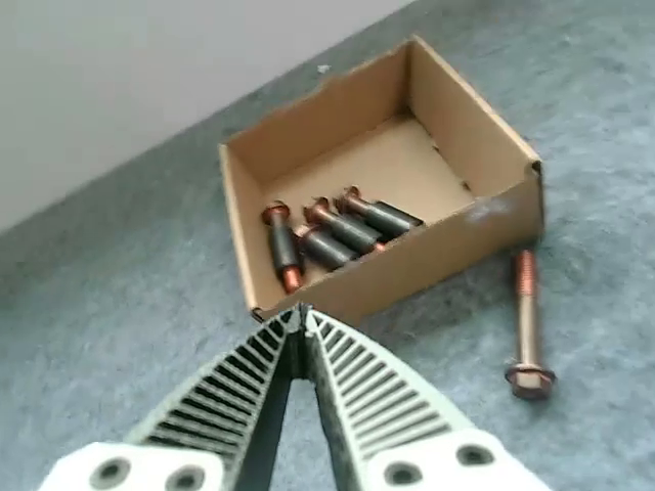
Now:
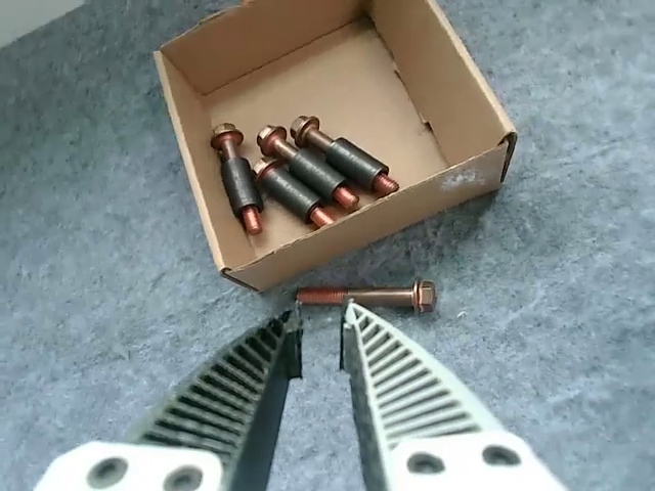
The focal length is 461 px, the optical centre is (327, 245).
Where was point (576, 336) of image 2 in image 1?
[651, 378]
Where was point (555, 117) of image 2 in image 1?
[595, 167]
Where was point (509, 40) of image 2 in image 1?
[543, 111]
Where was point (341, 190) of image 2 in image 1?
[376, 245]
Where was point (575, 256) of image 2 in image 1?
[636, 293]
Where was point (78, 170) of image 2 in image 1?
[149, 255]
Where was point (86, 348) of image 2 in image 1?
[126, 414]
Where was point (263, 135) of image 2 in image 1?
[308, 206]
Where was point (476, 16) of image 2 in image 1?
[509, 97]
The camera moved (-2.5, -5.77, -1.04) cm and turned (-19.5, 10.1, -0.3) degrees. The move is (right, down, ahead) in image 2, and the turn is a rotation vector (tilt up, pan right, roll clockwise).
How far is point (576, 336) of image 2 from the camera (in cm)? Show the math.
Match in image 1: (651, 378)
Lens distortion: small
With the camera's turn undone = (651, 378) rotated by (19.5, -10.1, 0.3) degrees = (533, 214)
Disparity in y = 214 - 336 = -122 px
Pixels from centre = 214 - 245 = -31 px
Depth = (focal length * move down - pixels from centre * move ahead) / disparity = (461 * (-5.77) - (-31) * (-1.04)) / (-122) = (-2659.97 - 32.24) / (-122) = -2692.21 / (-122) = 22.1 cm
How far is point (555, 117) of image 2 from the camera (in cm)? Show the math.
Match in image 1: (595, 167)
Lens distortion: small
With the camera's turn undone = (595, 167) rotated by (19.5, -10.1, 0.3) degrees = (520, 5)
Disparity in y = 5 - 117 = -112 px
Pixels from centre = 5 - 245 = -240 px
Depth = (focal length * move down - pixels from centre * move ahead) / disparity = (461 * (-5.77) - (-240) * (-1.04)) / (-112) = (-2659.97 - 249.6) / (-112) = -2909.57 / (-112) = 26.0 cm
